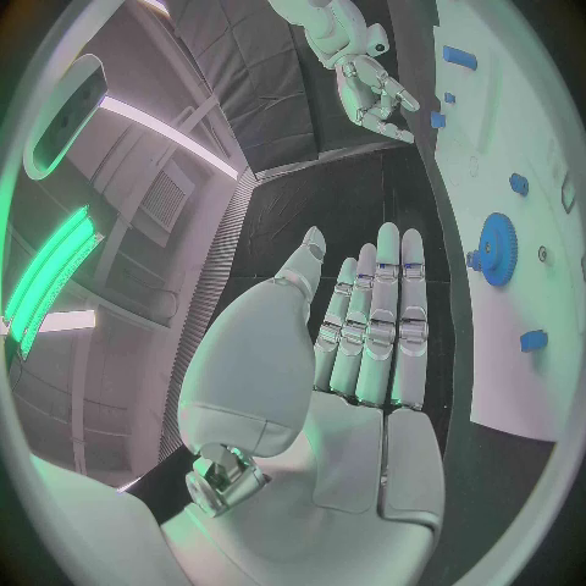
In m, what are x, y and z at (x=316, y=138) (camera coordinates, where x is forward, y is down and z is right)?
(1.044, -0.945, 0.162)

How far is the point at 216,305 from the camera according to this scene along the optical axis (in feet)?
3.854

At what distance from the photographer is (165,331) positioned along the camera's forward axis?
1.424 m

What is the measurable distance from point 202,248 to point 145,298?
0.832 metres

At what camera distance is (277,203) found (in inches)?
46.66

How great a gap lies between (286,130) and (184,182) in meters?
1.614

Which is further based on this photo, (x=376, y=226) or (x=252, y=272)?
(x=252, y=272)

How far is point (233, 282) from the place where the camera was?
1148mm

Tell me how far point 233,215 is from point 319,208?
0.907 m

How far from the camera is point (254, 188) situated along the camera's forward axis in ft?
4.745

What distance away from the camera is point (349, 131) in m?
0.997

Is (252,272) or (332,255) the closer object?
(332,255)

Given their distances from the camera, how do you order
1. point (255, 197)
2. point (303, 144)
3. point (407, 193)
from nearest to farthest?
point (407, 193) → point (303, 144) → point (255, 197)

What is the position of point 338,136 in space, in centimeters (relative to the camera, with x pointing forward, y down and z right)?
(104.4, -98.4, 33.6)

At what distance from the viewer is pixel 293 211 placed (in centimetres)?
106.9

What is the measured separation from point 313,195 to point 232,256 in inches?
28.08

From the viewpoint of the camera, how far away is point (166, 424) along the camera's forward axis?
1.014 meters

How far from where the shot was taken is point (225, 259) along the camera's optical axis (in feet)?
4.261

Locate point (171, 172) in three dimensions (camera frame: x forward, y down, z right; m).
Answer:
(1.559, -1.243, -1.569)

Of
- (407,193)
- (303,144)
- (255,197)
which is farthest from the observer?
(255,197)

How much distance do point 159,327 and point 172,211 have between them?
114.9 centimetres

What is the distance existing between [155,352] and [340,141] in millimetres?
2352

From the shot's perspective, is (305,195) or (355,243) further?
(305,195)
